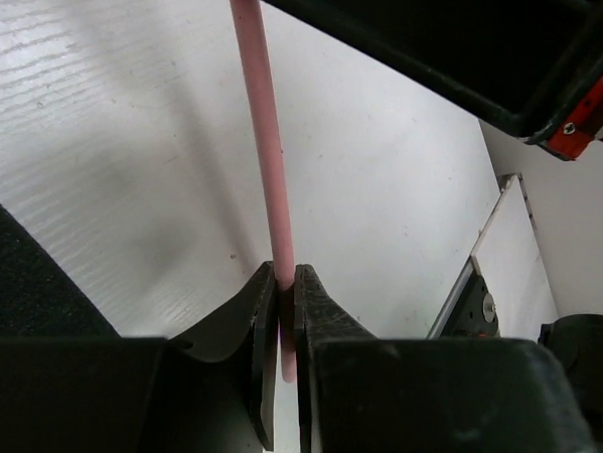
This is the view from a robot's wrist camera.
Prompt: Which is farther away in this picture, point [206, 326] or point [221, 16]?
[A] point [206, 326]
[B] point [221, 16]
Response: B

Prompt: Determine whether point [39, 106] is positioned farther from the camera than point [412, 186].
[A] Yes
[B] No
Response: B

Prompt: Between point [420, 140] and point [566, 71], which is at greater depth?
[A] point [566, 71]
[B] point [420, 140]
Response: B

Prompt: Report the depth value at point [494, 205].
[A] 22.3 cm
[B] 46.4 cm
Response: B

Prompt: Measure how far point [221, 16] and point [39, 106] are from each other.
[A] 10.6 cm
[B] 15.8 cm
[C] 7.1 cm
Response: A

